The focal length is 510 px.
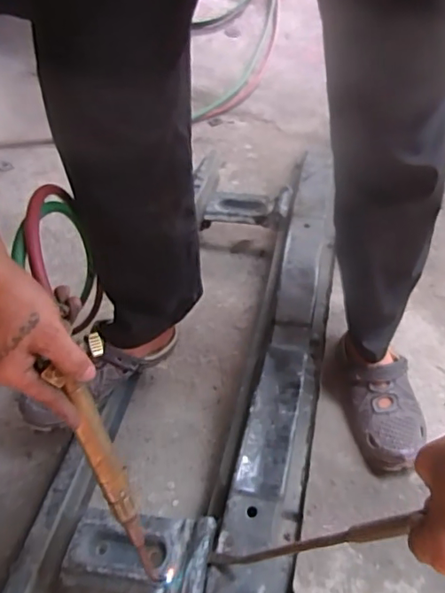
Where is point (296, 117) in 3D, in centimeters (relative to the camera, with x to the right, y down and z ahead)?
(21.4, -50.2, 141.0)

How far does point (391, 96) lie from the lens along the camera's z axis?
501 millimetres

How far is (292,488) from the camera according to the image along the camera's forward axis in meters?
0.69

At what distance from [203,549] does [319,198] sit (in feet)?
2.32

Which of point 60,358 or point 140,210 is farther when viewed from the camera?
point 140,210

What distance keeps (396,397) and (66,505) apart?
0.50 meters

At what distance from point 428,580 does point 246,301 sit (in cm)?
56.4

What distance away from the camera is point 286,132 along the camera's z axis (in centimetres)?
137.9

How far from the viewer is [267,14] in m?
1.64

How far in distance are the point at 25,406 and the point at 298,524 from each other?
0.42 m

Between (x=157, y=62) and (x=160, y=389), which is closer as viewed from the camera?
(x=157, y=62)

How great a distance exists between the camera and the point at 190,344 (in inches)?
38.08

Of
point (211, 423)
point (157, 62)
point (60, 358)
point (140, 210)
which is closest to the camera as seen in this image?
point (60, 358)

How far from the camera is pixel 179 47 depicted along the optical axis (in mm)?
540

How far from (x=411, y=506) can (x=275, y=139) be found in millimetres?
985

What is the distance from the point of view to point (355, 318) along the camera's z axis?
2.572ft

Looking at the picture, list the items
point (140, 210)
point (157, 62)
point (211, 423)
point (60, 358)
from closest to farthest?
point (60, 358)
point (157, 62)
point (140, 210)
point (211, 423)

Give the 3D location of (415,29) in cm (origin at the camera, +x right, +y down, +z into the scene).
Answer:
(18.1, -24.8, 45.4)

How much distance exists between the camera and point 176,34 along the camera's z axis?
0.53m

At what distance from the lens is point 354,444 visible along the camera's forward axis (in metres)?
0.79

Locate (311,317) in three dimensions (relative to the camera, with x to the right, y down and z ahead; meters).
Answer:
(0.153, 0.035, 0.838)

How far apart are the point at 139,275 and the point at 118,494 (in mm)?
269

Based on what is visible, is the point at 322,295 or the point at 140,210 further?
the point at 322,295
